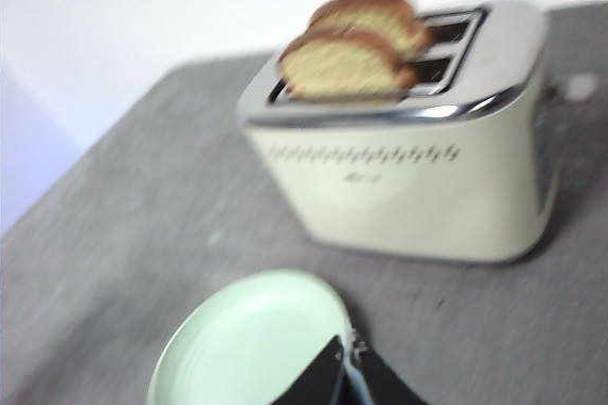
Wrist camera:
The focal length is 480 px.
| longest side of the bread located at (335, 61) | 3.8 in |
